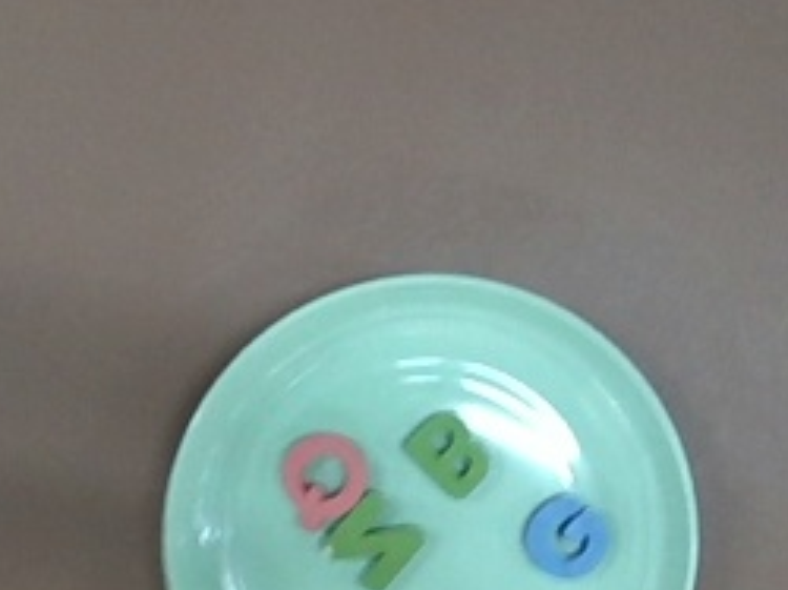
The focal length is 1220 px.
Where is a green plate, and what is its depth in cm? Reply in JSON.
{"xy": [433, 496], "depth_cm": 47.0}
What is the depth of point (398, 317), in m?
0.457
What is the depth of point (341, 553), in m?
0.469
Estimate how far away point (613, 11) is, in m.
0.459
